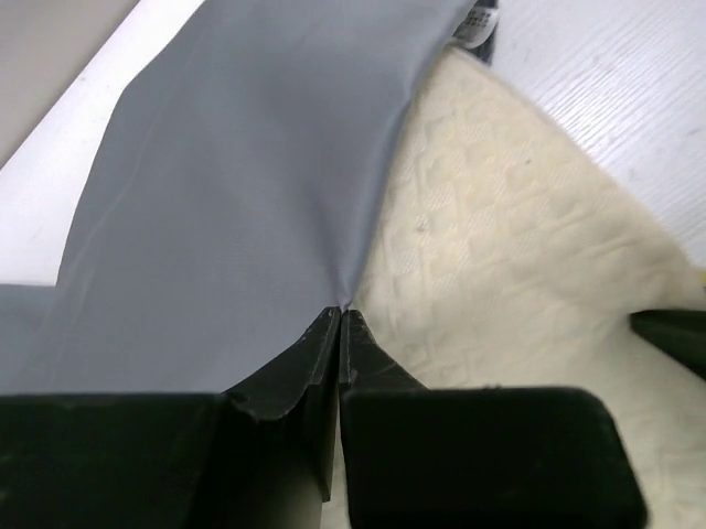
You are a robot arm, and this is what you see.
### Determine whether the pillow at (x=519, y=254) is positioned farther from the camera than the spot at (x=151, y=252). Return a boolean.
False

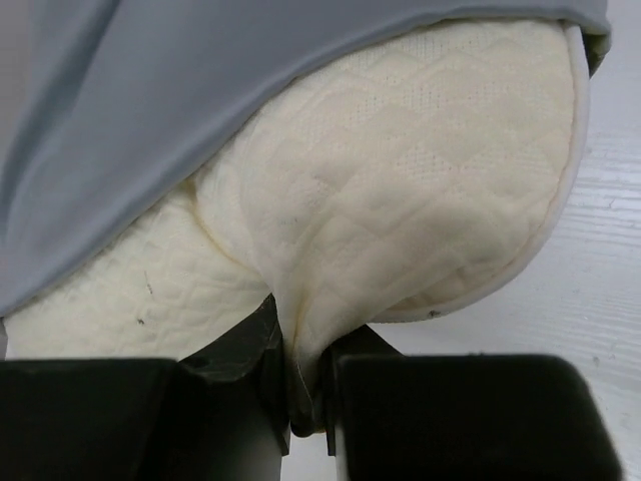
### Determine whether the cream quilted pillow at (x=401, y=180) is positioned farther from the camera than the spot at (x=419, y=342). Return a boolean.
False

